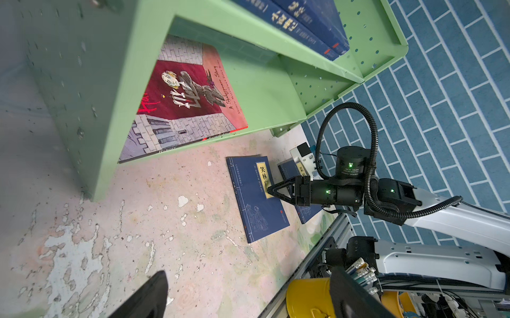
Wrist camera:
Operator: In a depth image where larger numbers mean farther from the camera, which would have the larger value, the back book at (261,208) or the red book at (190,109)?
Robot: The back book
Operator: From the camera's perspective, if the gripper moves sideways to knock the red book at (190,109) aside, is the gripper side closest to the red book at (190,109) its right or left?
Robot: Left
